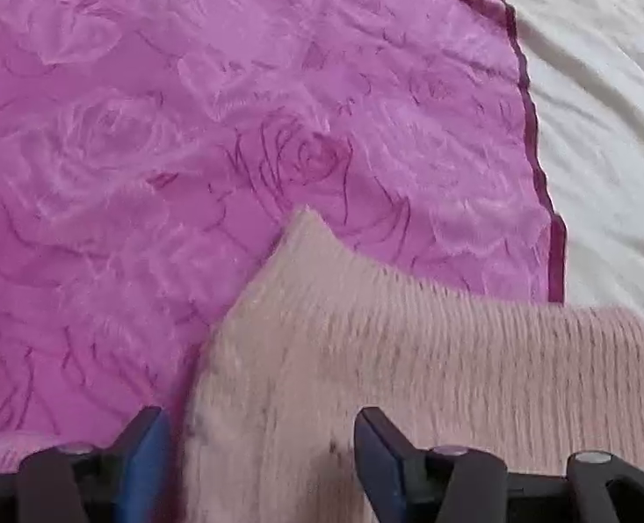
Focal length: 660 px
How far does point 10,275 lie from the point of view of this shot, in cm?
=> Somewhere near 19.6 cm.
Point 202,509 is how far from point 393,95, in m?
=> approx 0.290 m
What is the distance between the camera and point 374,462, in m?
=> I'd say 0.121 m.
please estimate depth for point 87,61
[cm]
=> Depth: 29.8 cm.
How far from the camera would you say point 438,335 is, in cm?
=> Depth: 23.4 cm.
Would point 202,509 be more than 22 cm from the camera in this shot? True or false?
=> False
